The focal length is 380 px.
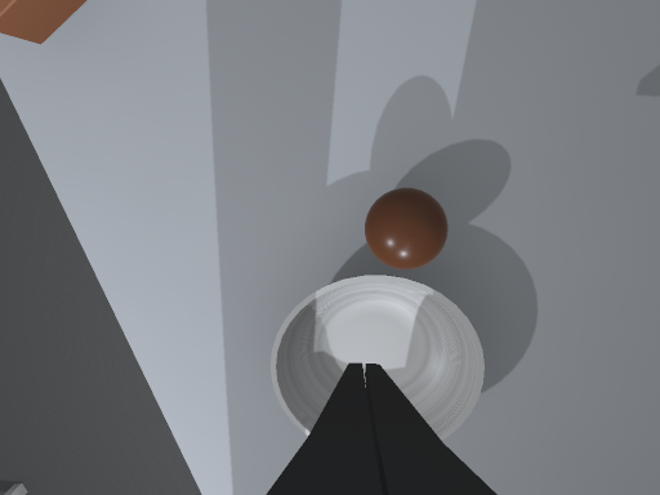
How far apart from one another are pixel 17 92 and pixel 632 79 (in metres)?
0.306

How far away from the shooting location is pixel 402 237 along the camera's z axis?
0.165 metres

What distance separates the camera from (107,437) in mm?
1316

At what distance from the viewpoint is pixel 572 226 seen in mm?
197

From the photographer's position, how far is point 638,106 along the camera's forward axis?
7.04 inches

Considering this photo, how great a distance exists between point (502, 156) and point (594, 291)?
0.093m

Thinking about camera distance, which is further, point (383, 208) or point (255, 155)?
point (255, 155)

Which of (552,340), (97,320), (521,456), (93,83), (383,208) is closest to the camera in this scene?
(383,208)

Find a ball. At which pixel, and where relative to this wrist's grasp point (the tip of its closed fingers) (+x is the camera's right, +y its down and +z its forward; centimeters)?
(406, 228), offset (2.3, -4.5, 5.0)

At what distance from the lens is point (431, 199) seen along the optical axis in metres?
0.171

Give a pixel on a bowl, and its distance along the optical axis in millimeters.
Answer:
(386, 337), 219 millimeters

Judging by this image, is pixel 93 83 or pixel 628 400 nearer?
pixel 93 83

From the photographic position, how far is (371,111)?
0.615ft

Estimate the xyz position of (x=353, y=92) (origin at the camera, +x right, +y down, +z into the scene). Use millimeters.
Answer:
(12, -77, 186)

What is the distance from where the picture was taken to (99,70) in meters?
0.191

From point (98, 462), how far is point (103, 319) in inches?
23.20

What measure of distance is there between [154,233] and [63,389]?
4.630ft

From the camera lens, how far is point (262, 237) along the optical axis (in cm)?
21.1

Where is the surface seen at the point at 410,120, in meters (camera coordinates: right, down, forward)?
(0.040, -0.063, 0.188)
